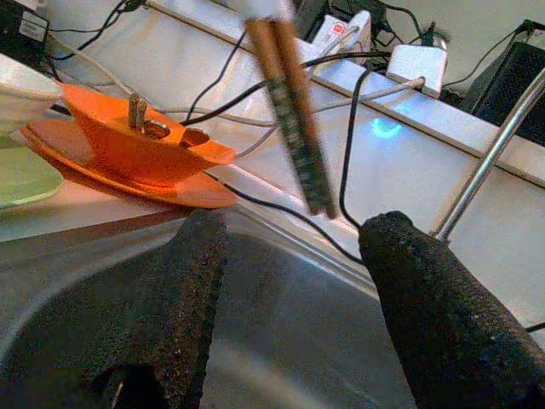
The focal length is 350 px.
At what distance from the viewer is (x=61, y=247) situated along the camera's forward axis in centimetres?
19.7

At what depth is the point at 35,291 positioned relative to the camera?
0.158m

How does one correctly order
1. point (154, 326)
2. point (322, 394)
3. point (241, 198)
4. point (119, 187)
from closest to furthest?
point (154, 326)
point (119, 187)
point (322, 394)
point (241, 198)

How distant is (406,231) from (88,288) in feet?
0.605

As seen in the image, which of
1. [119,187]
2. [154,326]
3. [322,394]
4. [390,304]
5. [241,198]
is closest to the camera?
[154,326]

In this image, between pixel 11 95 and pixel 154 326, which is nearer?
pixel 154 326

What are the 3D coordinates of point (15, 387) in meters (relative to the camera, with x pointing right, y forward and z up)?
(-0.097, 0.129, -0.070)

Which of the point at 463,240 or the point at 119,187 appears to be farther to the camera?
the point at 463,240

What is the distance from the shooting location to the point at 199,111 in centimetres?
50.9

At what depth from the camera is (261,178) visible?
51.5 centimetres

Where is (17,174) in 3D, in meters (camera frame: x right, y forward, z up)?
(-0.169, 0.225, 0.018)

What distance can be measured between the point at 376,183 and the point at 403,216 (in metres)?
0.394

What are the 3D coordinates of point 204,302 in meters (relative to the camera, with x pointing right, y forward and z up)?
(-0.014, 0.073, -0.022)

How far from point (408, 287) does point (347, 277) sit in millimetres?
340

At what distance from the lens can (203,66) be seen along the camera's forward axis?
51.8 cm

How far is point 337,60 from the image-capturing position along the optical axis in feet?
1.469

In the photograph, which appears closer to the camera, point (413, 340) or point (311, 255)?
point (413, 340)

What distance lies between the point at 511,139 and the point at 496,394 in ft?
1.449

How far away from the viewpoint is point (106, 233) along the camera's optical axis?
23.7 centimetres

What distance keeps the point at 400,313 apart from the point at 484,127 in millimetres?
422

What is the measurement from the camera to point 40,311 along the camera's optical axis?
0.520ft

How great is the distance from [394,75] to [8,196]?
0.406 meters

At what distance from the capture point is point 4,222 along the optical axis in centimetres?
19.2
